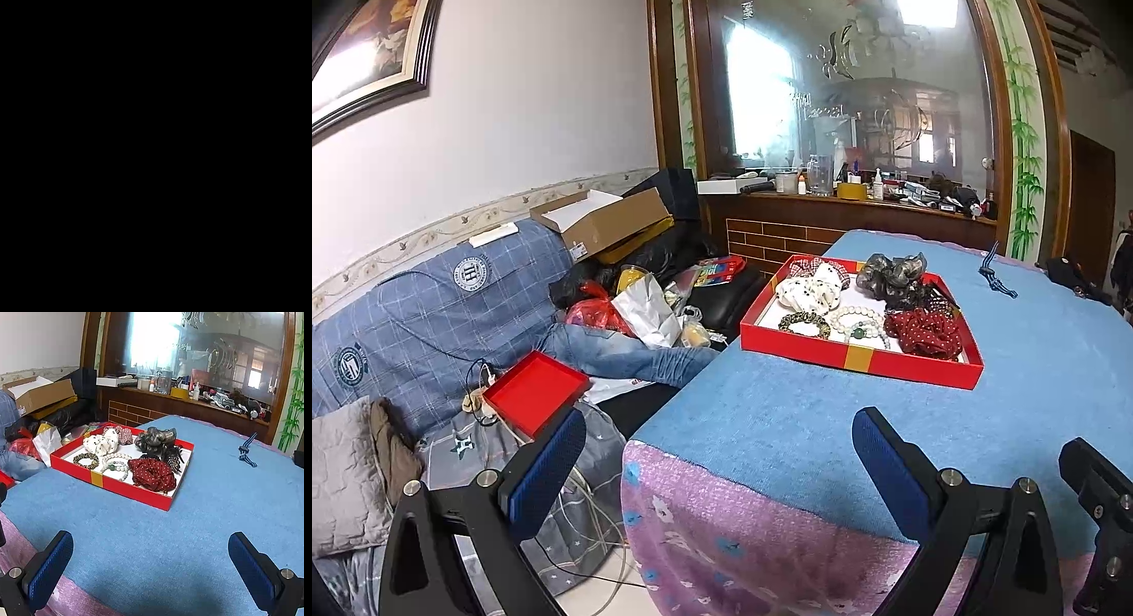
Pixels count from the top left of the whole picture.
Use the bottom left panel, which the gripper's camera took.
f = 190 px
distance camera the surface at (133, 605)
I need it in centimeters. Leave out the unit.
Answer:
16.0
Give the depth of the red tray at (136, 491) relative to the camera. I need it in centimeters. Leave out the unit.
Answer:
31.1
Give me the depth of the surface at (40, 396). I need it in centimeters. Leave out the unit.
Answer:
90.8
